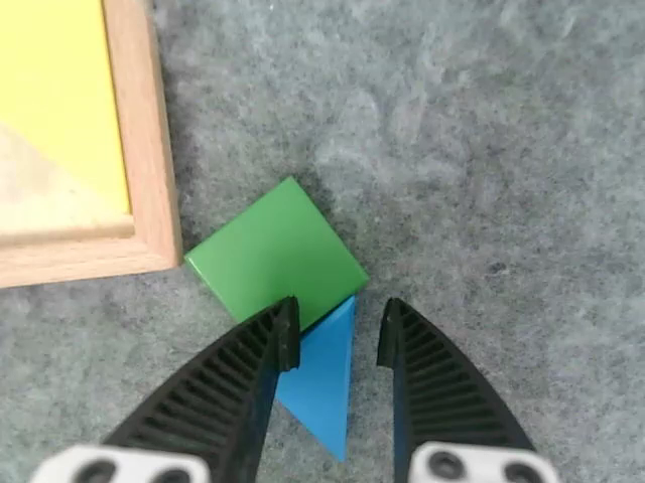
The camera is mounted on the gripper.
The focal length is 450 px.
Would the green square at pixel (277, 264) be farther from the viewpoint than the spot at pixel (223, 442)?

Yes

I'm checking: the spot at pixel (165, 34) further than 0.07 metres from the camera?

Yes

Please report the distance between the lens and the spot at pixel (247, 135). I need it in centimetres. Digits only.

13

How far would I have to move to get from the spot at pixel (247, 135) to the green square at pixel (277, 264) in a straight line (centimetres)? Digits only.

4

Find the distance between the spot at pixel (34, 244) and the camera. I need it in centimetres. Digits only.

12

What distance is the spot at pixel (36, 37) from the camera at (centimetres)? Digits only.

11

